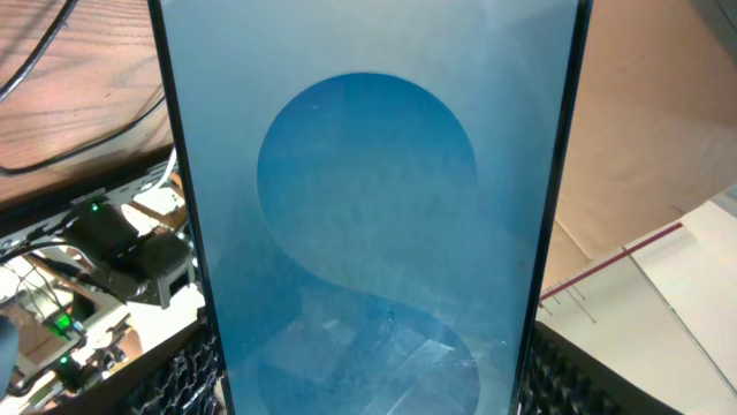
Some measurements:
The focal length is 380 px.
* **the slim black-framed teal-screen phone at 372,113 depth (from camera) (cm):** 7.3
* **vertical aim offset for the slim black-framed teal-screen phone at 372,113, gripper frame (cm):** up by 5.7
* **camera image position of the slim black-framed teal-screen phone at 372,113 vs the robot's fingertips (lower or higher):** higher
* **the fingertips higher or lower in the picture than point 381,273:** lower
